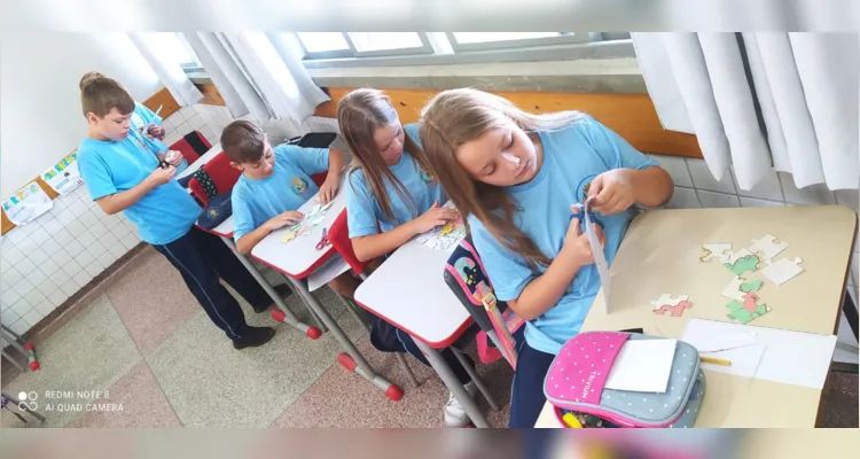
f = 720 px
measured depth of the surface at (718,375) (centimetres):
117
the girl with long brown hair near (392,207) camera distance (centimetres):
218
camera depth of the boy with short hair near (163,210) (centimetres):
274
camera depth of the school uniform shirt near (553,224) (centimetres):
157
